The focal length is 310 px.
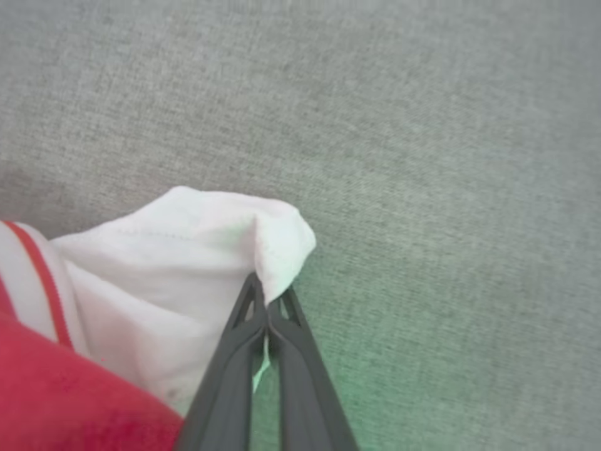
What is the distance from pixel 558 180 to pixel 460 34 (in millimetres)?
70

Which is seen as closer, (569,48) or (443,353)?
(443,353)

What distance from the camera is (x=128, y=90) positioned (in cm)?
10.3

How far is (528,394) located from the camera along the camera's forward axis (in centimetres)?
12.3

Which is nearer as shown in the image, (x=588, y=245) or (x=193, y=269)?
(x=193, y=269)

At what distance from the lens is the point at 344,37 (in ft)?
0.40

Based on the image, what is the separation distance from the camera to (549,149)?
13.4cm

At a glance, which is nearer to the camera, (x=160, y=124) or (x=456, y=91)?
(x=160, y=124)

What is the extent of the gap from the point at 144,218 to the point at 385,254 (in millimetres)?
82

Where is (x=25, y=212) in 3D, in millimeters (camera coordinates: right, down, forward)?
(-94, -5, 93)

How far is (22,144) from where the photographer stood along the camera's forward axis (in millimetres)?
95

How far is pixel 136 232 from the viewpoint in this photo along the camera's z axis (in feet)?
0.29

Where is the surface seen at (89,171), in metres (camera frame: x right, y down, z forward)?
(-0.073, -0.019, 0.098)

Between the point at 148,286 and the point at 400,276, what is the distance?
8.5 cm

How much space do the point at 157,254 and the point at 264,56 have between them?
0.268 ft

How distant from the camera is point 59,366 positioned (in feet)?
0.18

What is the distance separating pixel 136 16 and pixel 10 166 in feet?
0.23

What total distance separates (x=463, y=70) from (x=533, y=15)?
0.164 ft

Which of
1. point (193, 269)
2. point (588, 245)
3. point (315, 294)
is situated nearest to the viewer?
point (193, 269)

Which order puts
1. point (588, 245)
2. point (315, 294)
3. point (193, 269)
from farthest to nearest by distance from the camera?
point (588, 245), point (315, 294), point (193, 269)

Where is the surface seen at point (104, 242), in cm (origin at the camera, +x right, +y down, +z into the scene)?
(-5.8, 0.5, 8.6)

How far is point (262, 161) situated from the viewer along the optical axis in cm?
10.9

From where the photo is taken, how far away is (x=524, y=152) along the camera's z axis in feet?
0.43
